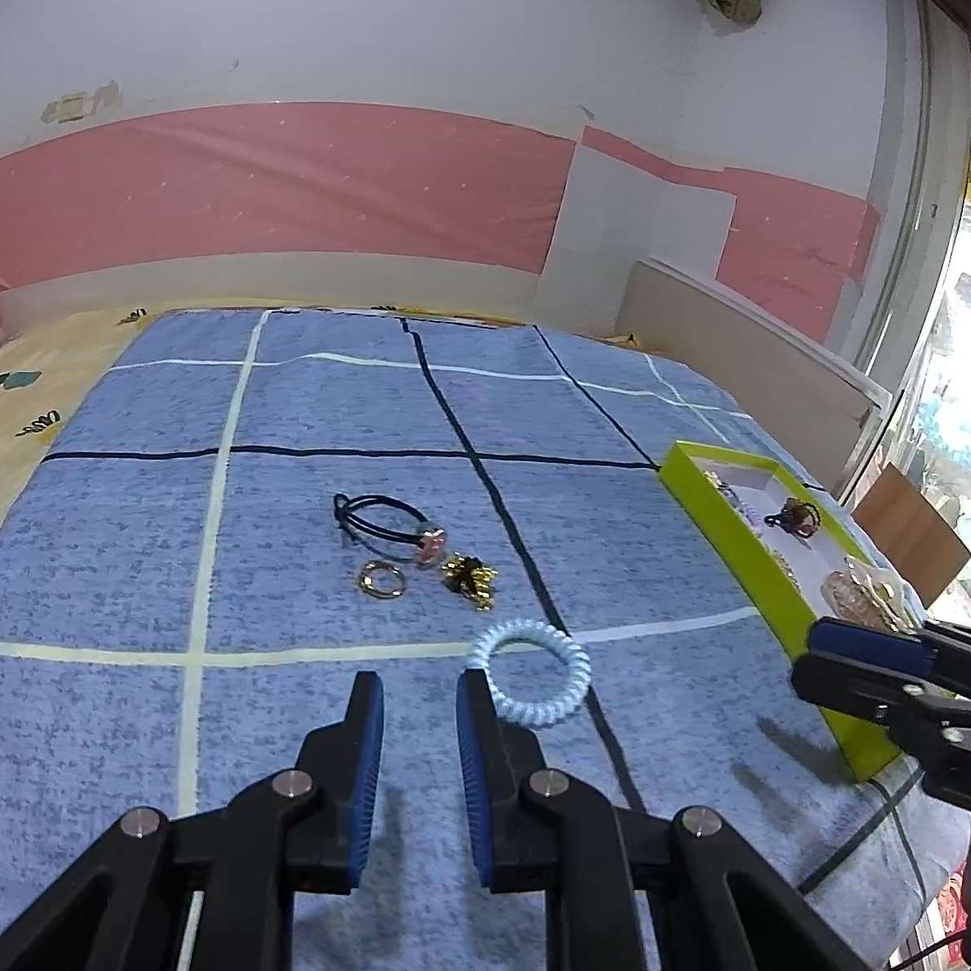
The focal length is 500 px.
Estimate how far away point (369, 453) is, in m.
0.317
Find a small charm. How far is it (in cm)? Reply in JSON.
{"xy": [467, 578], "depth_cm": 23.3}
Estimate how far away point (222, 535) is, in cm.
24.0
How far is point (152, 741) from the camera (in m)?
0.155
